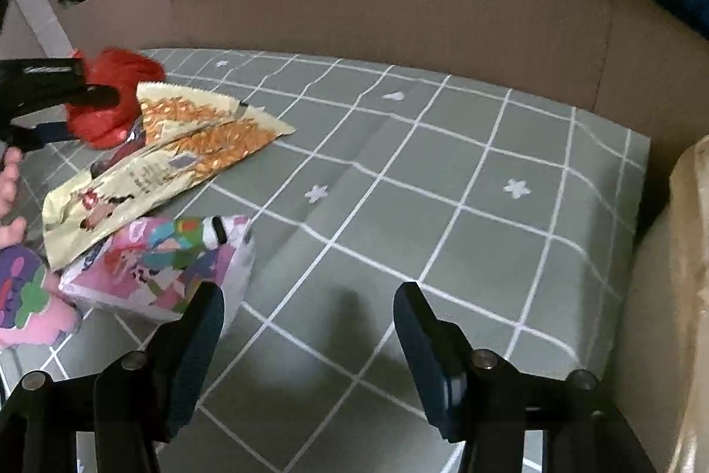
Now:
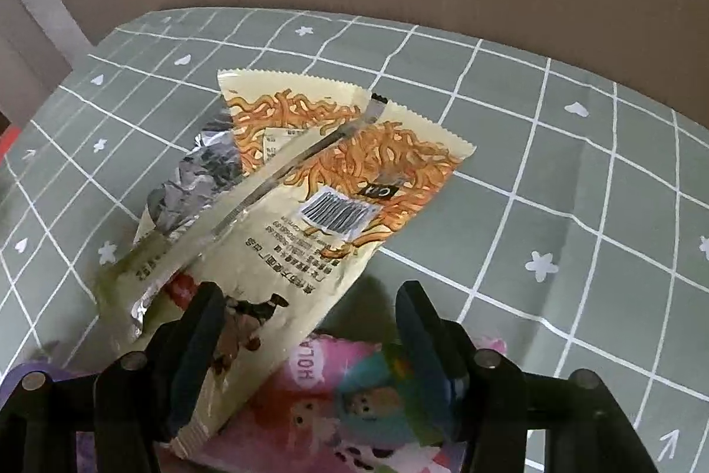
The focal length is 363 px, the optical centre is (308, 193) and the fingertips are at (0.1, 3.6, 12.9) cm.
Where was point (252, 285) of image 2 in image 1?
[122, 190]
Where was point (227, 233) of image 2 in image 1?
[122, 171]
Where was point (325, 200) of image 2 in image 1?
[183, 157]
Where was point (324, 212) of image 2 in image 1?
[179, 162]
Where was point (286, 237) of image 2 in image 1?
[150, 171]
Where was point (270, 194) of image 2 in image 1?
[153, 153]
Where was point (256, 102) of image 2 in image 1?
[157, 102]
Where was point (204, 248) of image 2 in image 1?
[108, 179]
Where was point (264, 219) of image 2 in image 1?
[144, 163]
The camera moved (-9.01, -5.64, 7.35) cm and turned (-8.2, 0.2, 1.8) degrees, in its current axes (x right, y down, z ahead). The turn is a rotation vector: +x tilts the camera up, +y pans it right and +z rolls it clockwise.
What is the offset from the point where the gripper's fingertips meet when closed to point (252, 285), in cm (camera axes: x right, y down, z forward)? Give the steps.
Same point in image 1: (122, 190)
Lens distortion: large, but it mostly cancels out here
With the camera's turn undone = (122, 190) rotated by (8.2, -0.2, -1.8) degrees = (118, 144)
Parallax in y = 144 - 285 = -141 px
Pixels from centre = 144 - 193 = -49 px
Depth = (focal length * move down - pixels from centre * move ahead) / parallax = (363 * (-5.64) - (-49) * 7.35) / (-141) = (-2047.32 - (-360.15)) / (-141) = -1687.17 / (-141) = 12.0 cm
Right of the camera = (x - centre x) * depth / focal length = (252 - 308) * 12.0 / 363 = -1.9 cm
Down from the camera = (y - centre y) * depth / focal length = (285 - 193) * 12.0 / 363 = 3.0 cm
Offset = (right, down, depth) - fingertips = (-1.9, 3.0, 12.0) - (0.1, 3.6, 12.9) = (-2.0, -0.6, -0.9) cm
Would the fingertips close on that exact spot? maybe
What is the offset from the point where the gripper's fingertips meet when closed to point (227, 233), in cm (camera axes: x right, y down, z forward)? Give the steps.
Same point in image 1: (122, 171)
Lens distortion: too large to triangulate
Estimated depth ≈ 14.1 cm
Right of the camera = (x - centre x) * depth / focal length = (227 - 308) * 14.1 / 363 = -3.1 cm
Down from the camera = (y - centre y) * depth / focal length = (233 - 193) * 14.1 / 363 = 1.6 cm
Offset = (right, down, depth) - fingertips = (-3.1, 1.6, 14.1) - (0.1, 3.6, 12.9) = (-3.2, -2.0, 1.2) cm
Would the fingertips close on that exact spot? no
